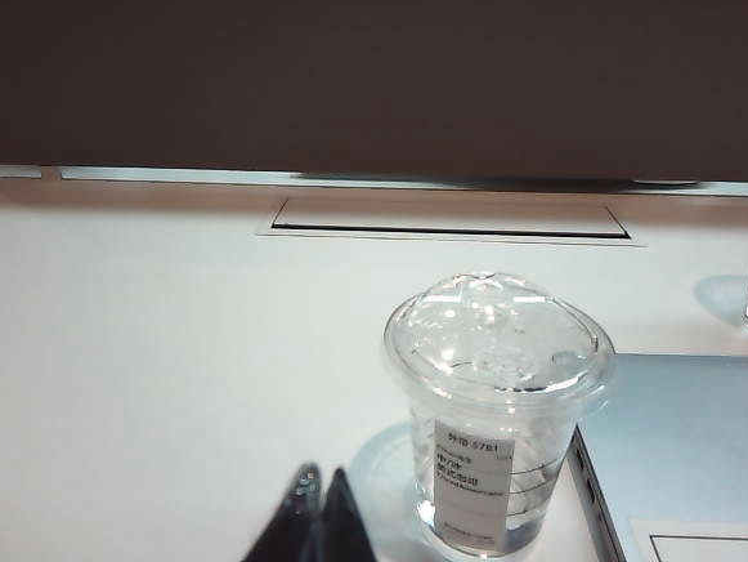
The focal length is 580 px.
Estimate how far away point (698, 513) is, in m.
0.28
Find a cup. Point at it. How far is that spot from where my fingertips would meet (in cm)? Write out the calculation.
Where the fingertips would meet: pixel (324, 488), depth ≈ 9.5 cm
Cup: pixel (497, 414), depth ≈ 20.8 cm
Forward = object depth − fingertip depth = 20.8 − 9.5 = 11.3 cm
Right of the fingertips ≈ 5.1 cm
Down from the fingertips ≈ 1.9 cm
Total distance = √(forward² + right² + down²) = √(11.3² + 5.1² + 1.9²) = 12.5 cm
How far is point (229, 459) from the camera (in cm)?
33.4
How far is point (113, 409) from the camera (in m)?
0.37
